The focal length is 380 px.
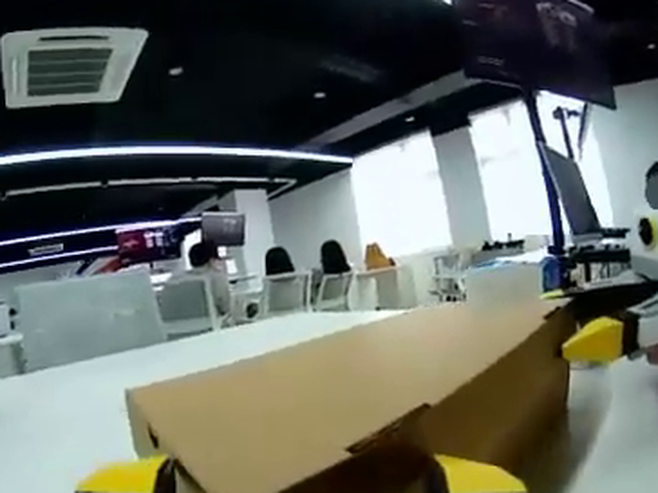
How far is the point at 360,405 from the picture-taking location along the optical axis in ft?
0.444

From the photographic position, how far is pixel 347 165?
5911mm

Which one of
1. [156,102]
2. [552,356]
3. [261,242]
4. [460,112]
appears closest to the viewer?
[552,356]

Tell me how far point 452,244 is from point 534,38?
14.480 feet

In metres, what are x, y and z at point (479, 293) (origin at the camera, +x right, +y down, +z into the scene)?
(0.177, 0.050, 0.419)

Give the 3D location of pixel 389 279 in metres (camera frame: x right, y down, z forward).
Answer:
(0.791, 0.412, 4.914)

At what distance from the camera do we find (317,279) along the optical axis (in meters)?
3.466

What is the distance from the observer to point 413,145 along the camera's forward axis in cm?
538.2

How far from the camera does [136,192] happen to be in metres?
5.173

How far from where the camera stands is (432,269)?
197.26 inches

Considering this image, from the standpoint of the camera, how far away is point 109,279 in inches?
40.69

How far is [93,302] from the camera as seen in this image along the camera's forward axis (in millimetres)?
972

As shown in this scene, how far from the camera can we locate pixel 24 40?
1.426 metres

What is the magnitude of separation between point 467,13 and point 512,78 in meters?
0.188

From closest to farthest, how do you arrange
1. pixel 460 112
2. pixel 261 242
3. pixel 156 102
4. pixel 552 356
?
1. pixel 552 356
2. pixel 156 102
3. pixel 460 112
4. pixel 261 242

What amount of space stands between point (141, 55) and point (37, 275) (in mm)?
4180

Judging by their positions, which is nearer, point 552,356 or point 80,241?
point 552,356

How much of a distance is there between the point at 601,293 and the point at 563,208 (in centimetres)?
59.7

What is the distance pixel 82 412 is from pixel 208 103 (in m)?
3.537

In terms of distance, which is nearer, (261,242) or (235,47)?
(235,47)

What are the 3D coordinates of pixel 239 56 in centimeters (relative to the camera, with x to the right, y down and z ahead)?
(-69.3, -160.1, 282.9)

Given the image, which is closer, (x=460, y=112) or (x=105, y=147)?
(x=105, y=147)

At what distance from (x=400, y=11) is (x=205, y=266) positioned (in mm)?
2549
